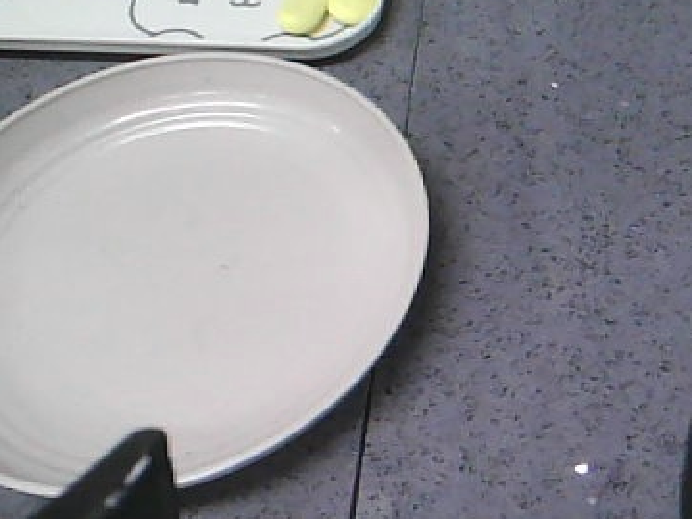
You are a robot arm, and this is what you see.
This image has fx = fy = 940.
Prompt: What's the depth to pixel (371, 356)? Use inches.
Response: ~12.2 inches

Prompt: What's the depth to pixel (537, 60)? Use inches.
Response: ~16.6 inches

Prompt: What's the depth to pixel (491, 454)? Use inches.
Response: ~12.2 inches

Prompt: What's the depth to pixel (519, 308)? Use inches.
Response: ~13.5 inches

